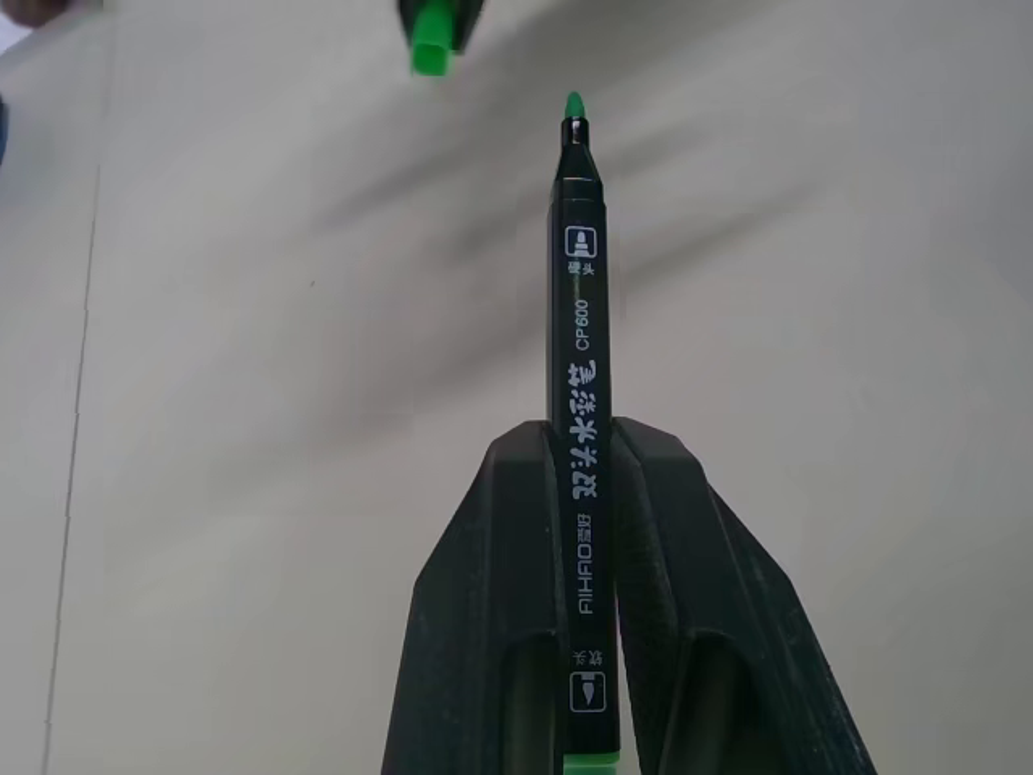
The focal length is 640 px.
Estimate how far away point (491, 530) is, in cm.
7.0
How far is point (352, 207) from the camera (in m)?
0.260
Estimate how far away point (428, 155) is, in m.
0.253
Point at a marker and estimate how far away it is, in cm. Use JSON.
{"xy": [578, 299], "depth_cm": 9.9}
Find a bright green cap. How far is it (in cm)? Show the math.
Location: (431, 31)
Edge pixels: (412, 37), (452, 37)
Apparent span = 452 - 412 = 40 px
Actual span ~ 1.1 cm
Depth = focal length * actual span / apparent span = 640 * 1.1 / 40 = 17.6 cm
